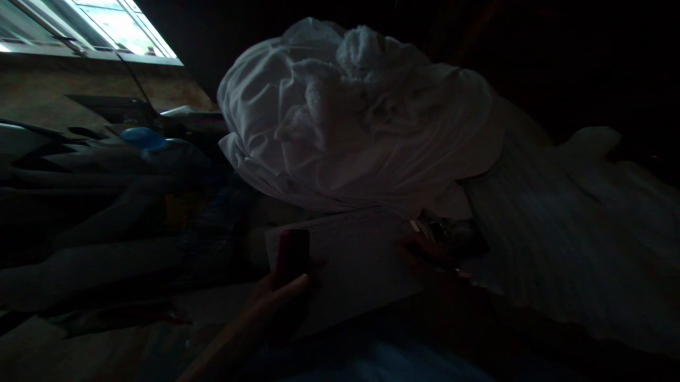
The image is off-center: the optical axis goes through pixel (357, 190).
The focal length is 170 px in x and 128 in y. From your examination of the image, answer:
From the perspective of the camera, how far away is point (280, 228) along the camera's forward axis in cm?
31.3

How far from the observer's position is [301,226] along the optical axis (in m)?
0.326

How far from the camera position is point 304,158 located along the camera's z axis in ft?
0.556

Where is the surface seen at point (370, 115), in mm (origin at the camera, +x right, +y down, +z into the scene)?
(14, -111, 188)

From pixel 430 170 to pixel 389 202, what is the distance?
0.132 metres

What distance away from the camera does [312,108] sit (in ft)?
0.498

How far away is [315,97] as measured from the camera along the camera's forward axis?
0.149 metres

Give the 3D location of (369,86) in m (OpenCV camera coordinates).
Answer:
(0.012, -0.150, 0.183)

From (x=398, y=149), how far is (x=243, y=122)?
0.540 feet

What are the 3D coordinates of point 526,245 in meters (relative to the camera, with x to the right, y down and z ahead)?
(0.309, 0.136, 0.311)

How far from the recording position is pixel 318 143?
0.163 meters

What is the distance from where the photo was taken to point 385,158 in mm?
198

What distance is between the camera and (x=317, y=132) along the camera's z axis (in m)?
0.158

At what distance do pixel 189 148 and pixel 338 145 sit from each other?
0.243 metres

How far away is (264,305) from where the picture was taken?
18.6 cm

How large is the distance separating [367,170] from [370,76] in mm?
131
